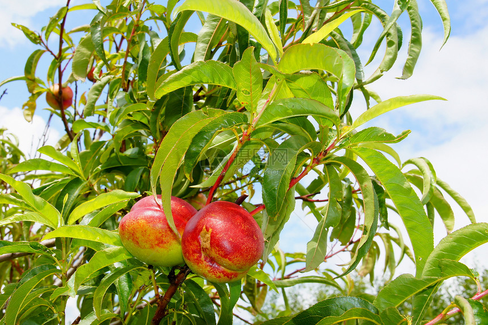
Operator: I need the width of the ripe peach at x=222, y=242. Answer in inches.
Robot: 2.6 inches or so.
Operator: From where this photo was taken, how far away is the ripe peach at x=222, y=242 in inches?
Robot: Somewhere near 15.6 inches.
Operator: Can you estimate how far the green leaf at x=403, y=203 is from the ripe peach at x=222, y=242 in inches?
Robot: That's roughly 6.2 inches.
